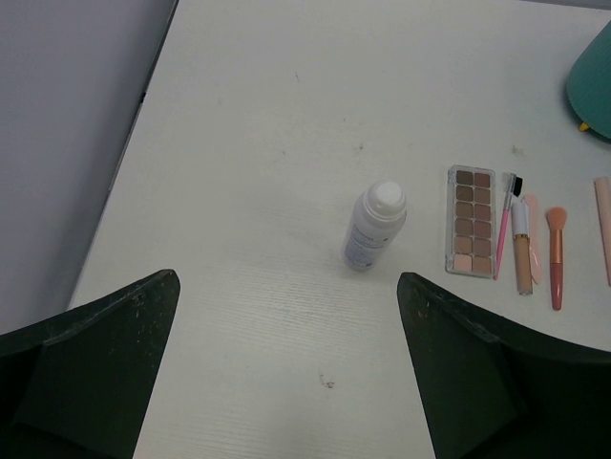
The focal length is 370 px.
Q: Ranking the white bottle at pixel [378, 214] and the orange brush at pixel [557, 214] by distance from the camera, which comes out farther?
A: The orange brush
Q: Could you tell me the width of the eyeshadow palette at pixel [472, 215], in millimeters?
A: 53 mm
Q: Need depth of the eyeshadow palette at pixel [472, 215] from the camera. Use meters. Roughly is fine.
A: 0.43 m
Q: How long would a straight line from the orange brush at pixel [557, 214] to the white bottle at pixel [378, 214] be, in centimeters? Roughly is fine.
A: 28 cm
